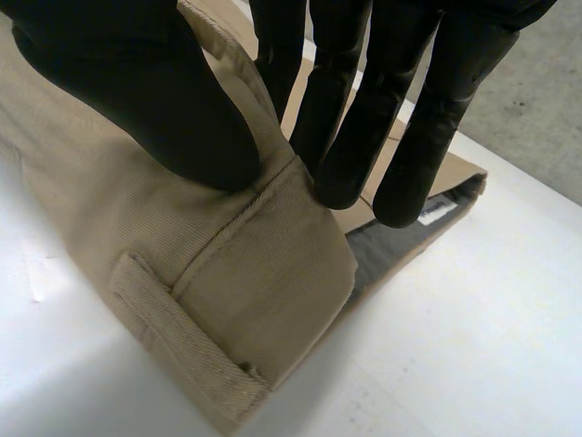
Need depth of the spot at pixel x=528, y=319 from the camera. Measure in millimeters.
It's about 218 millimeters away.
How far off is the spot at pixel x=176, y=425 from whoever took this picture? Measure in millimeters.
Depth: 114 millimeters.
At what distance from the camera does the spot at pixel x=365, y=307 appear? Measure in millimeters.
Somewhere near 176 millimeters.
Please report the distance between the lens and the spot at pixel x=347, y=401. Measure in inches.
It's roughly 5.3 inches from the lens.
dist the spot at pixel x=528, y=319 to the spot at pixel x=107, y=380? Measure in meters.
Approximately 0.225 meters.
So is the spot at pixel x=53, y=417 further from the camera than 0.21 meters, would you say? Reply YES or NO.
NO
